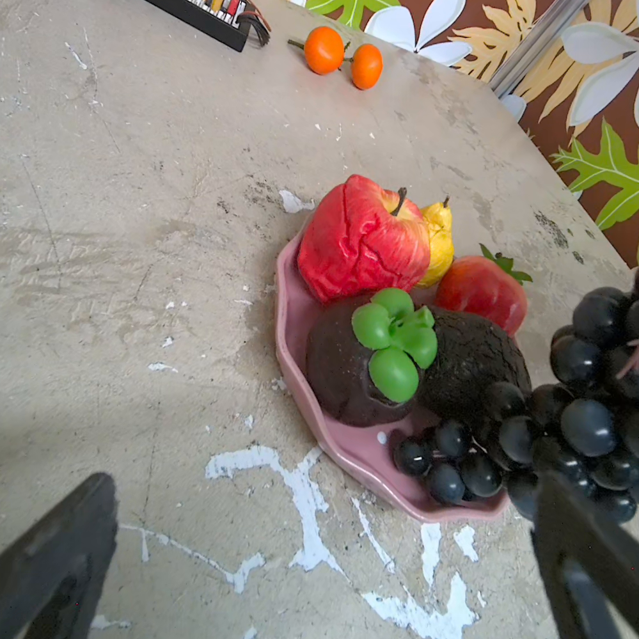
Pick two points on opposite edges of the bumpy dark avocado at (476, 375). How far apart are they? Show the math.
Actual span ≈ 5.4 cm
Opposite edges: (469, 422), (485, 317)
Apparent span = √((485 - 469)² + (422 - 317)²) = 106 px
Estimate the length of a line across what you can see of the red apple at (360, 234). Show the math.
Actual span ≈ 7.0 cm
Opposite edges: (301, 244), (425, 225)
Apparent span = √((425 - 301)² + (244 - 225)²) = 125 px
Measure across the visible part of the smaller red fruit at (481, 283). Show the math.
Actual span ≈ 5.5 cm
Opposite edges: (448, 270), (527, 303)
Apparent span = √((527 - 448)² + (303 - 270)²) = 86 px
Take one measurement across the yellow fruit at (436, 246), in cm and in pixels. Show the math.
Actual span ≈ 5.2 cm
Opposite edges: (434, 284), (440, 203)
Apparent span = √((440 - 434)² + (284 - 203)²) = 81 px
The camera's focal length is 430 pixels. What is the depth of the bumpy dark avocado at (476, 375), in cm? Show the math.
Distance = focal length × actual span / apparent span = 430 × 5.4 / 106 = 21.9 cm
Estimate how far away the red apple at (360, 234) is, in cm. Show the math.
Distance = focal length × actual span / apparent span = 430 × 7.0 / 125 = 24.1 cm
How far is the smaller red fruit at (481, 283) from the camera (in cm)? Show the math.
Distance = focal length × actual span / apparent span = 430 × 5.5 / 86 = 27.5 cm
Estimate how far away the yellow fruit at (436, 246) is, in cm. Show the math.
Distance = focal length × actual span / apparent span = 430 × 5.2 / 81 = 27.6 cm
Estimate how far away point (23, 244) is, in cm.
20.3
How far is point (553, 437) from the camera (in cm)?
17.4
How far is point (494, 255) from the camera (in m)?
0.43
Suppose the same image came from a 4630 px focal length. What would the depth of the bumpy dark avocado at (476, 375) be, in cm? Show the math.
Distance = focal length × actual span / apparent span = 4630 × 5.4 / 106 = 235.9 cm
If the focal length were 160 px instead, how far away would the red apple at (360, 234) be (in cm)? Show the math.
Distance = focal length × actual span / apparent span = 160 × 7.0 / 125 = 9.0 cm
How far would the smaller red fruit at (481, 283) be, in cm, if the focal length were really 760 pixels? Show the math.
Distance = focal length × actual span / apparent span = 760 × 5.5 / 86 = 48.6 cm
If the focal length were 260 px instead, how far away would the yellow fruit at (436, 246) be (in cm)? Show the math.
Distance = focal length × actual span / apparent span = 260 × 5.2 / 81 = 16.7 cm
